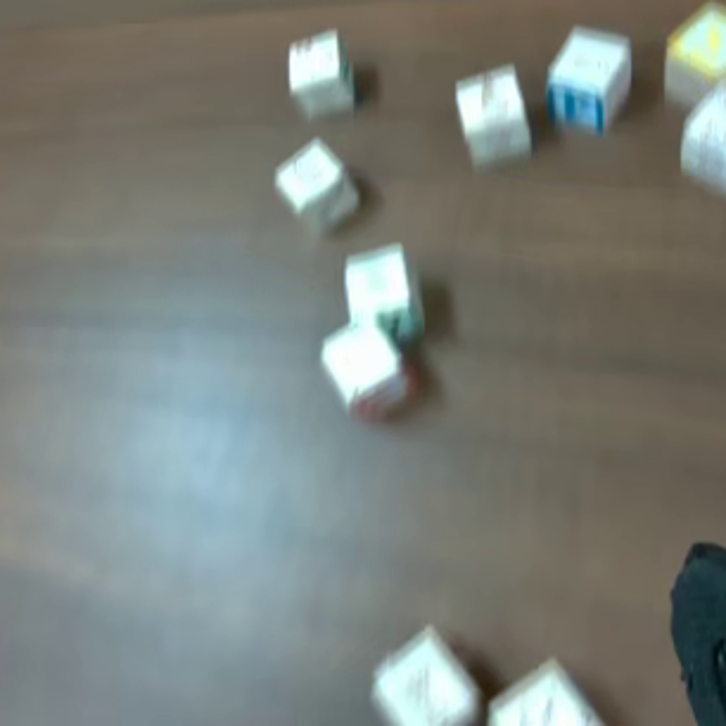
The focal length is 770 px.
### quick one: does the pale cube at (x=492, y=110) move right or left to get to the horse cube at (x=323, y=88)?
left

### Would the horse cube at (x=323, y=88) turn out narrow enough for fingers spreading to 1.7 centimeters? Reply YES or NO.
NO

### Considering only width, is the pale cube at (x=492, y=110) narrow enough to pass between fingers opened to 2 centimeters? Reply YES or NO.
NO

